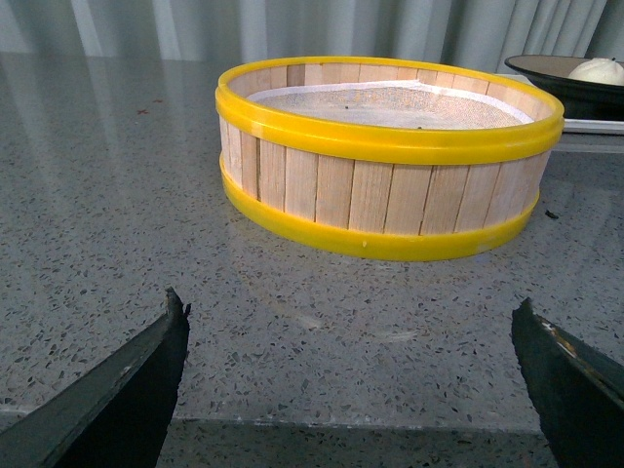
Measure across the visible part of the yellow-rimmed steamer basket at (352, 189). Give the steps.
Real size ≈ 18.0 cm
Edges: (221, 144), (542, 173)
Size in the image = √((542 - 221)² + (173 - 144)²) = 322 px
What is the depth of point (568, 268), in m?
0.200
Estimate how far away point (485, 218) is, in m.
0.196
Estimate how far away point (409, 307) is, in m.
0.170
